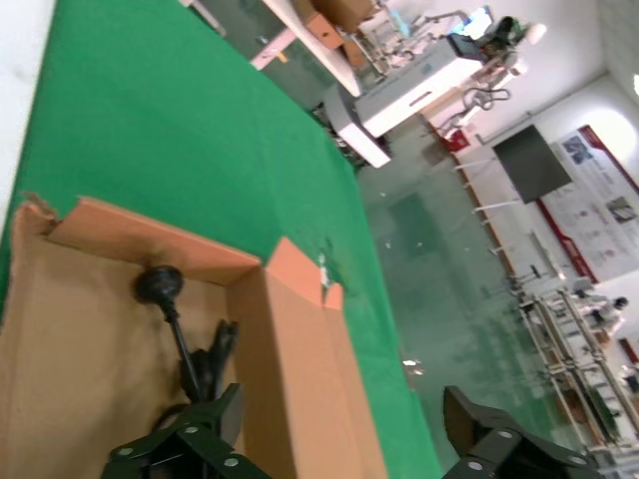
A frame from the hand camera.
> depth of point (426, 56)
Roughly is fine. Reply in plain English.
Around 2.7 m.
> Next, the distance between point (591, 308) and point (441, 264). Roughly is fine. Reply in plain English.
That's roughly 3.0 m.
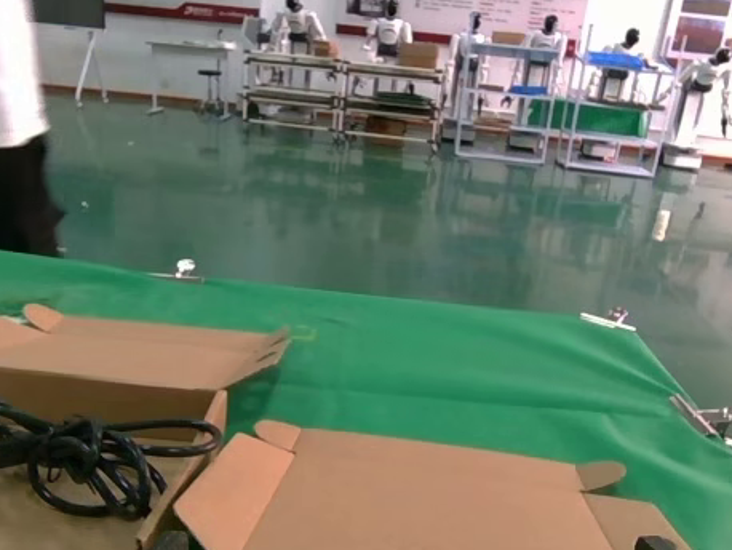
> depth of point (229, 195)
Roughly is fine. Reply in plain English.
Around 4.1 m.
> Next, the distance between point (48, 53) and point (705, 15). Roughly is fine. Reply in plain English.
That's roughly 6.3 m.
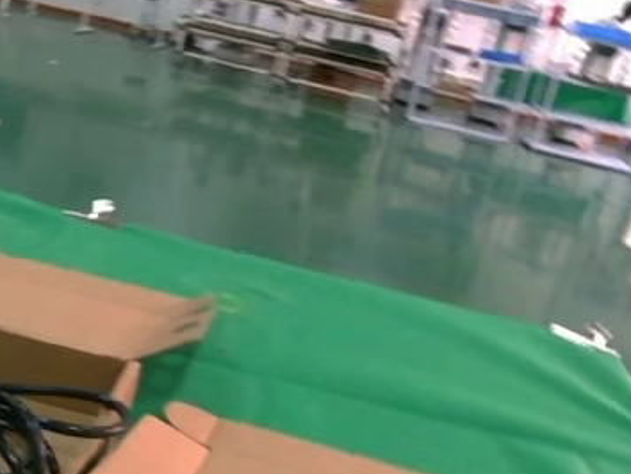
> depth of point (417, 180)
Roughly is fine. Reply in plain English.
Around 4.8 m.
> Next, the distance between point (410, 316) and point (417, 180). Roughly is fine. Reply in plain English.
That's roughly 4.1 m.
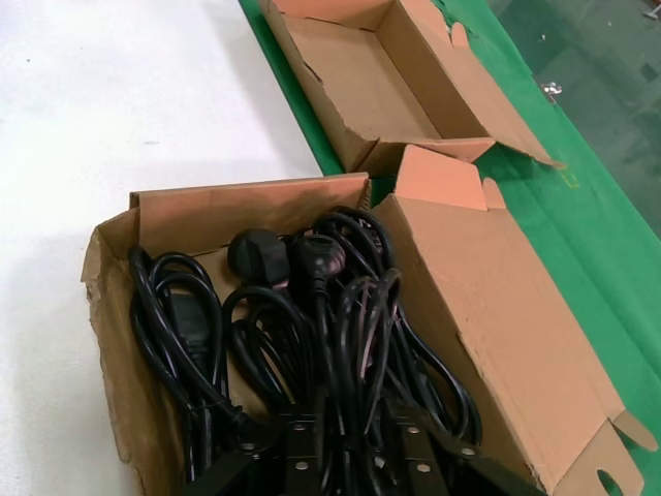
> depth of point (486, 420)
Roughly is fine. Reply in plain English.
Around 0.3 m.
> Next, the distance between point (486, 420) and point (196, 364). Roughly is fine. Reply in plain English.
That's roughly 0.2 m.
